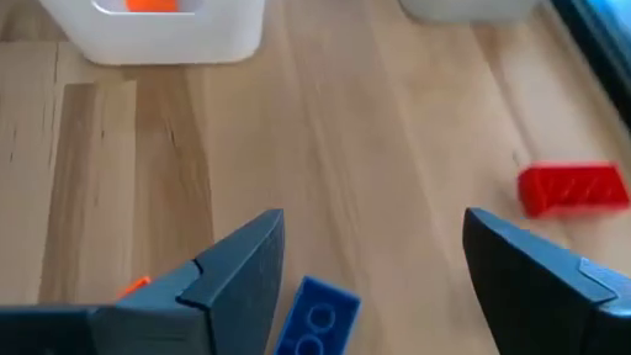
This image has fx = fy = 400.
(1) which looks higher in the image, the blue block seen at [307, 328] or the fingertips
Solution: The fingertips.
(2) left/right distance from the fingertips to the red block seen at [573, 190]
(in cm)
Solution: Right: 13.9 cm.
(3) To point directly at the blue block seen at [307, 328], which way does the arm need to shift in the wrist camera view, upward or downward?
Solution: Down.
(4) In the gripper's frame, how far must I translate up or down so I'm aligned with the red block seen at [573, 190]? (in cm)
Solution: Down: 5.5 cm.
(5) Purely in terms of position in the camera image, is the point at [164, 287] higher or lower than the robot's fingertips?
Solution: Lower.
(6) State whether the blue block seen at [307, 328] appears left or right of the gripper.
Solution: Left.
